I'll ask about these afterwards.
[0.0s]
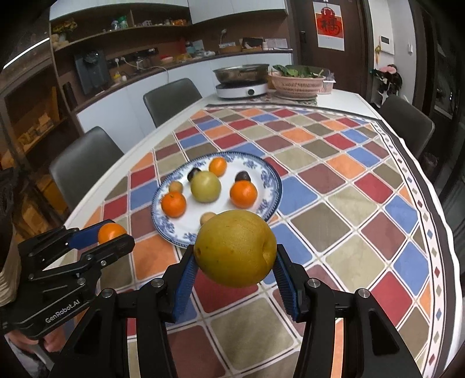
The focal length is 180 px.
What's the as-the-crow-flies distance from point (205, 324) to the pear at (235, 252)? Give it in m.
0.132 m
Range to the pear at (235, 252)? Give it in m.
0.091 m
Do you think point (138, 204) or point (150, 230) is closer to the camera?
Point (150, 230)
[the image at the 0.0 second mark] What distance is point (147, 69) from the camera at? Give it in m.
1.110 m
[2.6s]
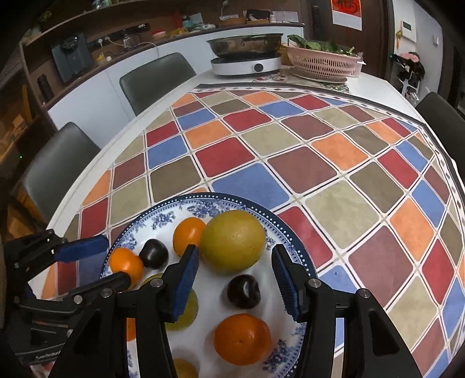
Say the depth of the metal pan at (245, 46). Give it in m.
0.378 m
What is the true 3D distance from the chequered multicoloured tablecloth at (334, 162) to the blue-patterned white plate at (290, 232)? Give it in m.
0.128 m
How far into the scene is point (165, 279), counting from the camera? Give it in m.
0.079 m
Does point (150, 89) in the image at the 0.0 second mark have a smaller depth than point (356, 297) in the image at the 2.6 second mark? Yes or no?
No
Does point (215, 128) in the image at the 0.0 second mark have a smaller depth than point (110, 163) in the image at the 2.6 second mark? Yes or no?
No
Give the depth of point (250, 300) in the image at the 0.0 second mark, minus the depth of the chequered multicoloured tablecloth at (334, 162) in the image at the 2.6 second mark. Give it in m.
-0.033 m
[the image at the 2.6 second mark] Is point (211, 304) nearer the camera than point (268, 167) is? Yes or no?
Yes
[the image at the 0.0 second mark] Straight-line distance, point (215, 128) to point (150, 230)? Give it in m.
0.359 m
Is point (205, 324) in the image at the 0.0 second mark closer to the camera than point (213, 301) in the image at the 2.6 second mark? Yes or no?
No
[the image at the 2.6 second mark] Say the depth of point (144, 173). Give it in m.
0.254 m
